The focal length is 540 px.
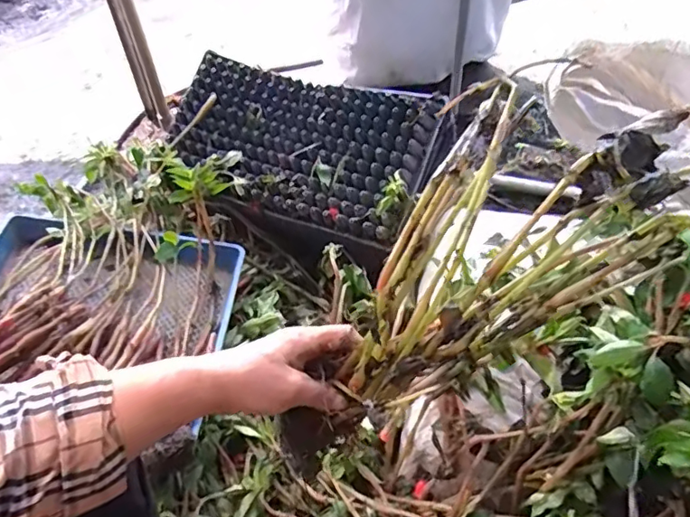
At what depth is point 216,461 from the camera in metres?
0.773

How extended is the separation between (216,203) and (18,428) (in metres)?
0.739

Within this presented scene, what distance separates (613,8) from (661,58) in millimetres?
1623

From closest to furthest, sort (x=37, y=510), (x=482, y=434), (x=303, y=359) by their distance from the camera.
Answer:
(x=37, y=510) → (x=303, y=359) → (x=482, y=434)

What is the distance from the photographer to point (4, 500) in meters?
0.318

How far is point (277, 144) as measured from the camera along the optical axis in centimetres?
100.8

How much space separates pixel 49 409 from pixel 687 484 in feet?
1.810

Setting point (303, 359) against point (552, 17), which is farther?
point (552, 17)

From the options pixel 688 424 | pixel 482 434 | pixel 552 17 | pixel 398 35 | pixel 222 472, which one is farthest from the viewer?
pixel 552 17

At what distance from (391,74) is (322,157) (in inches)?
28.40

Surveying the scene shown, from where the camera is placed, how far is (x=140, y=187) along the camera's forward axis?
0.988m

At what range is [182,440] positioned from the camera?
645 mm

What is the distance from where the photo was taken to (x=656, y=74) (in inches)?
28.10

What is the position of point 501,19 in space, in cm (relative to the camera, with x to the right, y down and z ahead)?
(40.8, -62.7, 144.1)

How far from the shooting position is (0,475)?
0.315 m

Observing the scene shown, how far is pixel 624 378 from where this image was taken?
21.38 inches

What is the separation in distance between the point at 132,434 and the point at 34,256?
65.8 cm

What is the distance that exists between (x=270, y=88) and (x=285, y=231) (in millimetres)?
282

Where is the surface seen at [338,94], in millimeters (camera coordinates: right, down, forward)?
(-12, -301, 992)

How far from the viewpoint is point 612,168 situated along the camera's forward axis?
0.366m

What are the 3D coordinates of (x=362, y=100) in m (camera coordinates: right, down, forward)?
(0.030, -0.280, 0.964)

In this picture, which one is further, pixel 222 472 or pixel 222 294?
pixel 222 294

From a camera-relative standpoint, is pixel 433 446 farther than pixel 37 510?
Yes
